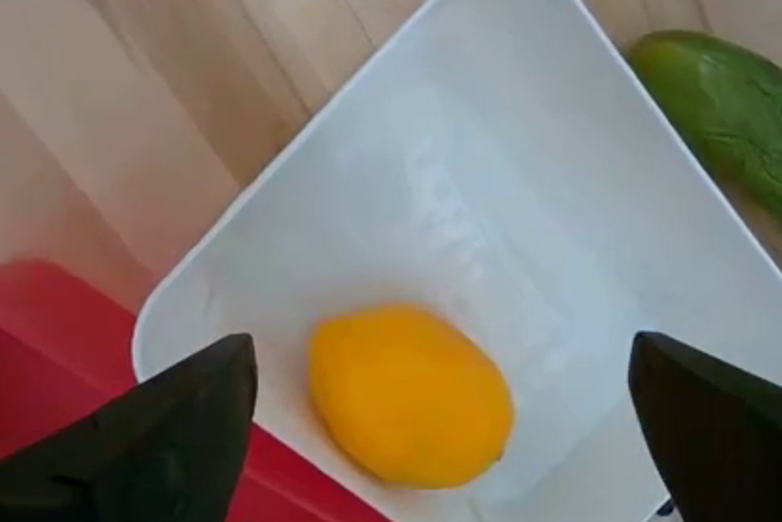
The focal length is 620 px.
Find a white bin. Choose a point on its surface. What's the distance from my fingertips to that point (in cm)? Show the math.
Where the fingertips would meet: at (449, 364), depth ≈ 10.9 cm
White bin: at (534, 160), depth ≈ 23.5 cm
Forward = object depth - fingertip depth = 23.5 - 10.9 = 12.6 cm
Right of the fingertips ≈ 4.4 cm
Down from the fingertips ≈ -5.6 cm
Distance = √(forward² + right² + down²) = √(12.6² + 4.4² + (-5.6)²) = 14.5 cm
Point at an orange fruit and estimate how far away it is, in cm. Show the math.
Location: (409, 395)
Edges: (308, 395), (509, 395)
Span in the image = 509 - 308 = 201 px
Actual span ≈ 6.9 cm
Depth = focal length × actual span / span in the image = 620 × 6.9 / 201 = 21.3 cm
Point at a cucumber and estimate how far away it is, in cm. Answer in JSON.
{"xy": [777, 160], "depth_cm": 22.1}
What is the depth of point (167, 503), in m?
0.072
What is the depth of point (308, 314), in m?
0.232
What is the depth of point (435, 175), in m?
0.229
